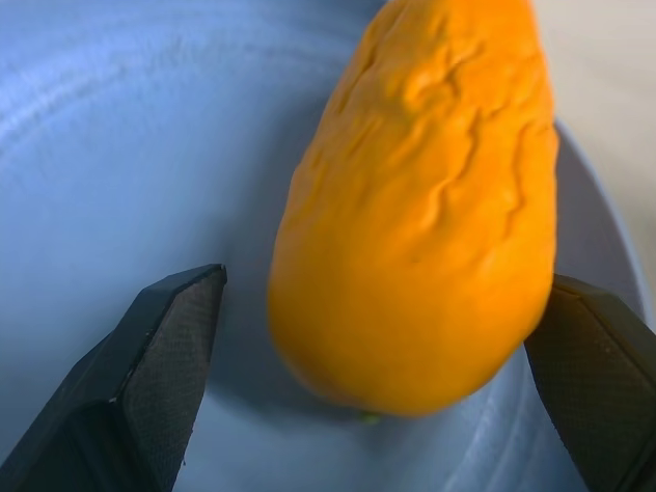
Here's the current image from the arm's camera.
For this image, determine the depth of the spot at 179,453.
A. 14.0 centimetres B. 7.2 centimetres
B

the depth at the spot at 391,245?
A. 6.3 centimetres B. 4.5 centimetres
A

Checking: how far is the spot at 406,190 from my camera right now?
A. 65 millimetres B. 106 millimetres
A

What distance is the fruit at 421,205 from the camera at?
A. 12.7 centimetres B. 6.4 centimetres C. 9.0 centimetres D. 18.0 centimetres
B

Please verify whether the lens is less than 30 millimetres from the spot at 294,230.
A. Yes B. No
B

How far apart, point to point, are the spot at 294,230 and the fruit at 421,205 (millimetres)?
24 millimetres

